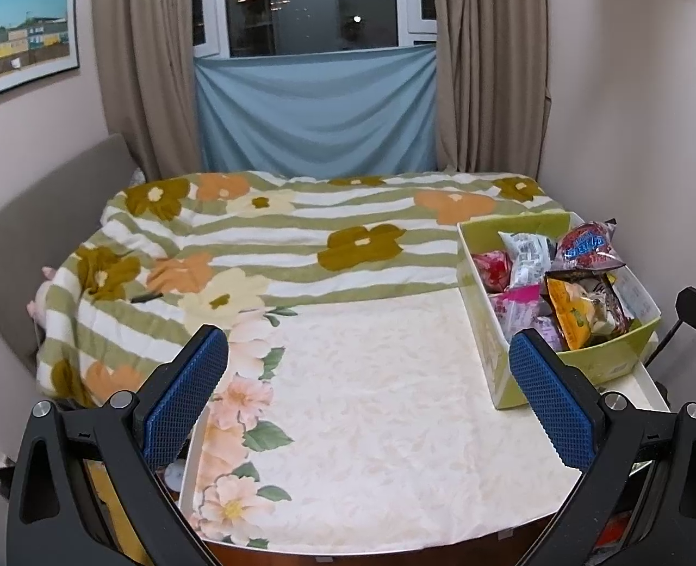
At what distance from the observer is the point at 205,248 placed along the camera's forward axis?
3.631ft

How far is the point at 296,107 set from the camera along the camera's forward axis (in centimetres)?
147.9

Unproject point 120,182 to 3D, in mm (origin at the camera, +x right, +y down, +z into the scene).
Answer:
(-1095, -428, 1273)

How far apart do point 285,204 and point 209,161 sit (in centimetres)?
74.0

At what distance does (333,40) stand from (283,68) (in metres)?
0.282

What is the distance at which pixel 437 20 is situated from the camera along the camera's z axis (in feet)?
3.477

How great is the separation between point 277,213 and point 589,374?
3.568ft

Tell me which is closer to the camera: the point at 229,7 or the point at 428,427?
the point at 428,427

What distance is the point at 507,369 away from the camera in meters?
0.357

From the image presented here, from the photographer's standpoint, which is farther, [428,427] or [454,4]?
[454,4]

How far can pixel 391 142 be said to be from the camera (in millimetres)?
1599

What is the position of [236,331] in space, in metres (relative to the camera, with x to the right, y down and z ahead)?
(-0.195, 0.089, 0.563)

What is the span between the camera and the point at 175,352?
0.772 metres

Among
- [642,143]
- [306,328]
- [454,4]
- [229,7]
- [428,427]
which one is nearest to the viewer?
[428,427]

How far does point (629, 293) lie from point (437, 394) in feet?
1.098

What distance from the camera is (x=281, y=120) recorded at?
1517 mm

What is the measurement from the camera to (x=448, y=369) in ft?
1.550

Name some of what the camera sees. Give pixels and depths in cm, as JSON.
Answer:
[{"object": "flowered striped bedspread", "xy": [273, 239], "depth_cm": 109.5}, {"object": "table", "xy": [370, 417], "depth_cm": 42.6}]
